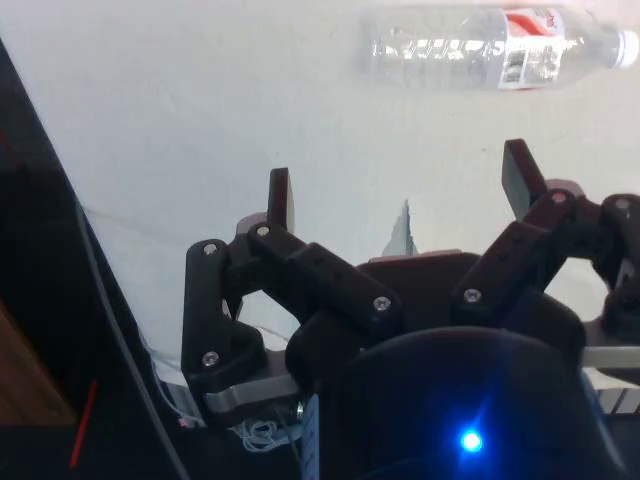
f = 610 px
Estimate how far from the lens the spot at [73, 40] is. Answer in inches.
22.0 in
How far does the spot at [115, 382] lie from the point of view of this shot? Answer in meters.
1.182 m
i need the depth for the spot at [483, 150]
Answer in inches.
25.4 in
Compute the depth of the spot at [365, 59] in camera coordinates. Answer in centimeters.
57.2 cm
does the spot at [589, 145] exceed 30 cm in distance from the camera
yes
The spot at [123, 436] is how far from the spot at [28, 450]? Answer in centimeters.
16.6 cm
